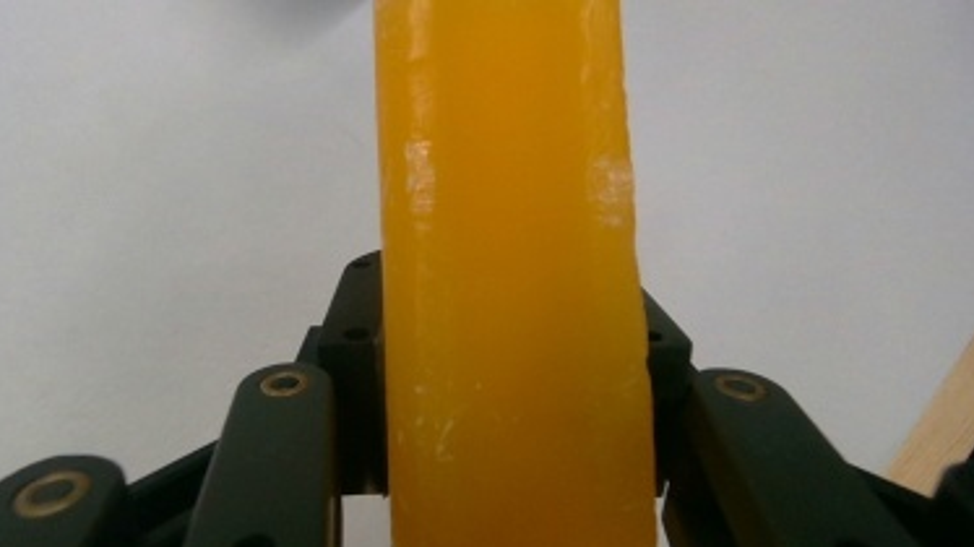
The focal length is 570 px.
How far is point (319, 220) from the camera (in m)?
0.199
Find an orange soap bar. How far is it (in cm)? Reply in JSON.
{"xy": [516, 384], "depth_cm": 7.3}
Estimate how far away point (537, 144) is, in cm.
7.7
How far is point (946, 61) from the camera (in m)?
0.234
